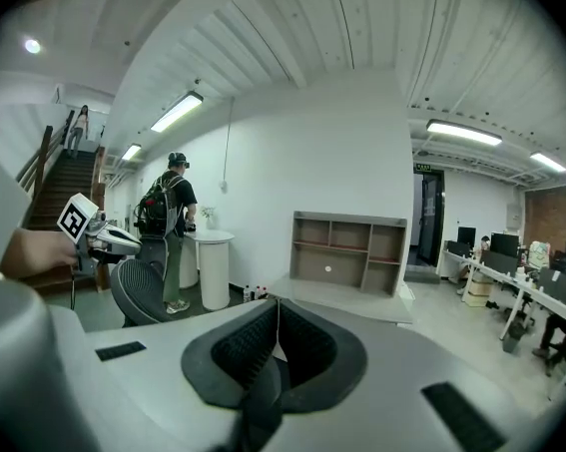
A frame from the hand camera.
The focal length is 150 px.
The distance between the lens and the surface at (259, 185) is 163.0 cm.
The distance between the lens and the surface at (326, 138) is 130.5 cm.
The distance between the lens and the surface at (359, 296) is 105.2 cm.
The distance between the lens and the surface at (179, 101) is 129.7 cm.
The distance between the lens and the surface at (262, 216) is 162.5 cm.
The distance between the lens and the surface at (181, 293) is 157.7 cm.
